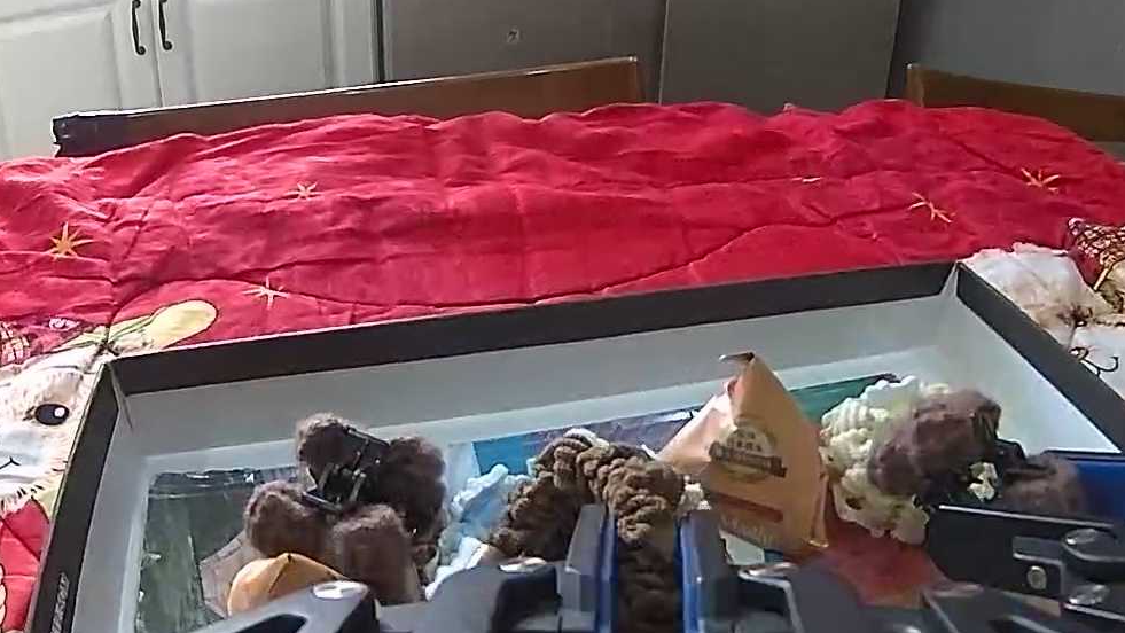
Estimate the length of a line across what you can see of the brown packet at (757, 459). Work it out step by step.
Real size ≈ 4.8 cm
Edges: (707, 405), (824, 531)
Size in pixels = √((824 − 707)² + (531 − 405)²) = 172 px
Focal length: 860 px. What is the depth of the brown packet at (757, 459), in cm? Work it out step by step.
Depth = focal length × real size ÷ size in pixels = 860 × 4.8 ÷ 172 = 24.0 cm
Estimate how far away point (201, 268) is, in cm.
36.1
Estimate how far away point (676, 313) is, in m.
0.295
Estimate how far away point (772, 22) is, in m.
1.395
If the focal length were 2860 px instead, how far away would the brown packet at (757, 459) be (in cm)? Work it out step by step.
Depth = focal length × real size ÷ size in pixels = 2860 × 4.8 ÷ 172 = 79.8 cm
